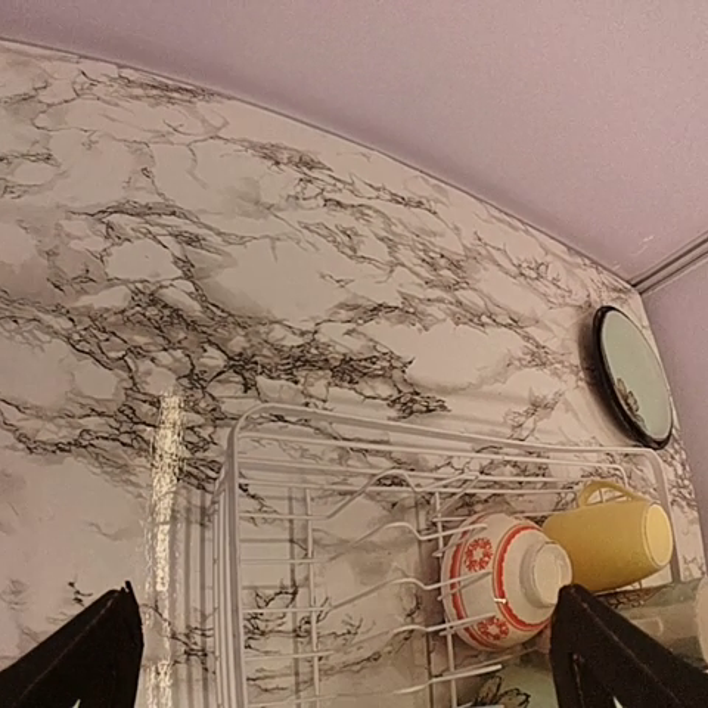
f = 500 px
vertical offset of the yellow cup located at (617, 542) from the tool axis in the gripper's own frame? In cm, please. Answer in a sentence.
In the gripper frame, the vertical correction needed to align with the yellow cup located at (617, 542) is 17.8 cm down.
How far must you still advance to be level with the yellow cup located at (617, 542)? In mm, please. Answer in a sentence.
In the pointing direction, the distance still to close between the jaws and the yellow cup located at (617, 542) is 182 mm.
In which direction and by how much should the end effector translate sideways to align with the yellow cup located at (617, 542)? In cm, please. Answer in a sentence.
I need to move sideways to line up with the yellow cup located at (617, 542), and the move is 21.6 cm right.
